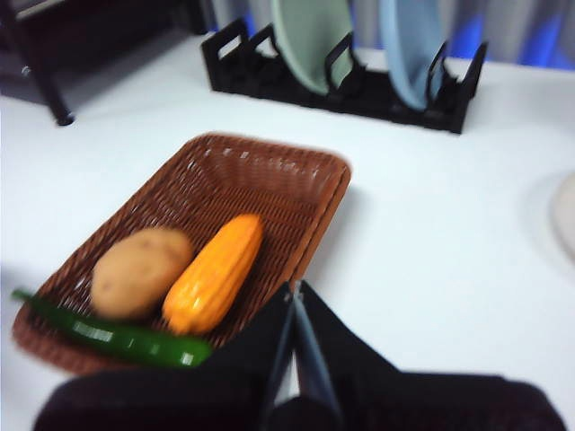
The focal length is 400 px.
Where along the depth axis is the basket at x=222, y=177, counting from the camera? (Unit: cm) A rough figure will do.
48 cm.
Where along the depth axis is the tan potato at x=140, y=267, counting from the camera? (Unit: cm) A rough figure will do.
33 cm.
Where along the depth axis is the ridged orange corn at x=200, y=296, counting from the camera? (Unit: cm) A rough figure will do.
31 cm.
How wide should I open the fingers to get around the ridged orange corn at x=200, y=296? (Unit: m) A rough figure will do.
0.04 m.
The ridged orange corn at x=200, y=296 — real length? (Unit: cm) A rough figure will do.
12 cm.
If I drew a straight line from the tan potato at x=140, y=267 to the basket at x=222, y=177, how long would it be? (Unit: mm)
181 mm.
